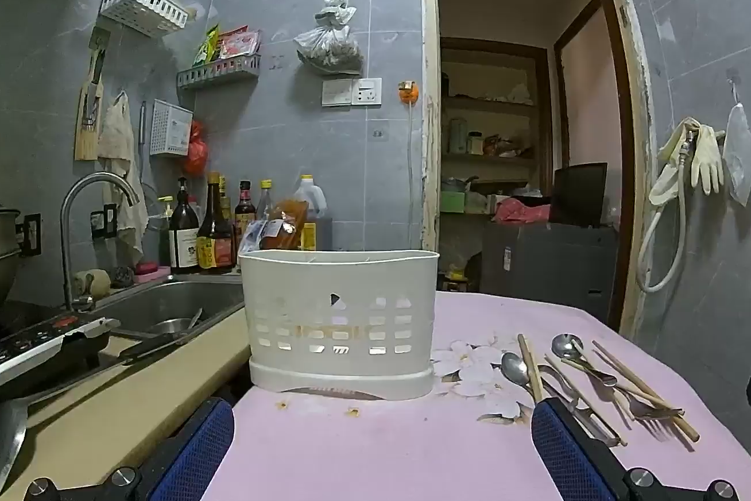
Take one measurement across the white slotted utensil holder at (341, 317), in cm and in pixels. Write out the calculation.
Real size: about 18.0 cm
Opposite edges: (247, 325), (433, 325)
Size in pixels = 433 - 247 = 186 px
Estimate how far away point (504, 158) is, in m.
2.049
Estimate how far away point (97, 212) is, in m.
0.619
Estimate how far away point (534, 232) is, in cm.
128.2
